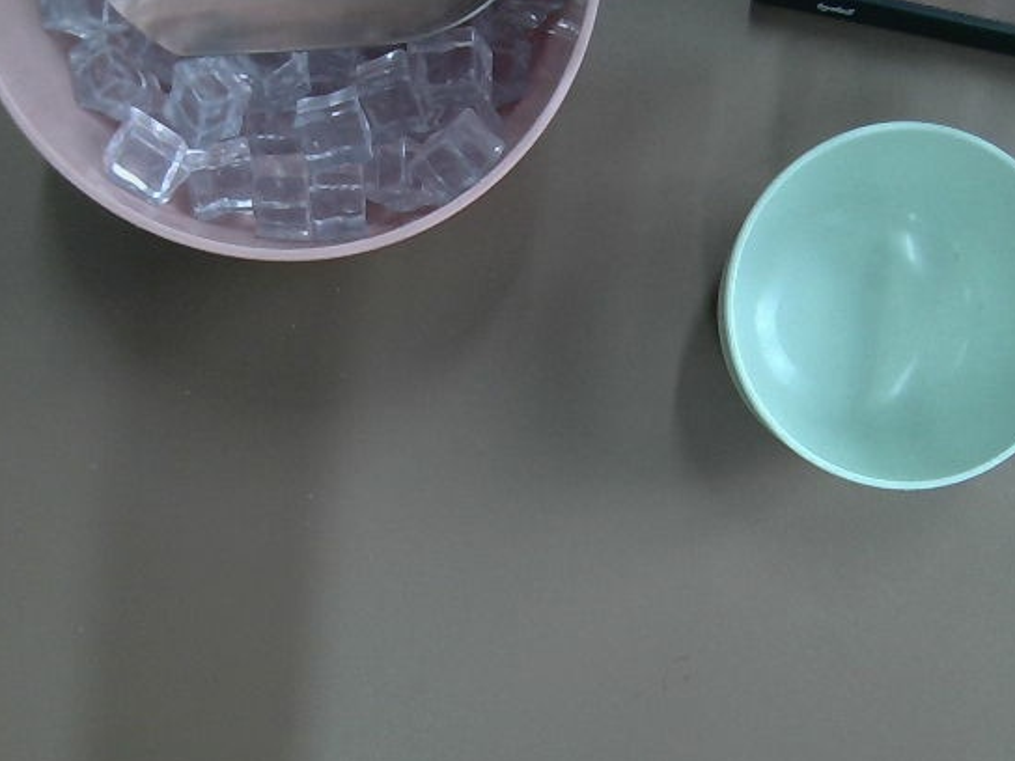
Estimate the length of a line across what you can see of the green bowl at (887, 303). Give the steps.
Physical size ≈ 13.4 cm
Edges: (887, 124), (887, 487)
Apparent size = 487 - 124 = 363 px
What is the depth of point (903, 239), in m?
0.36
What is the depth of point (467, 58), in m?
0.30
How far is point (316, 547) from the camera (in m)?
0.36
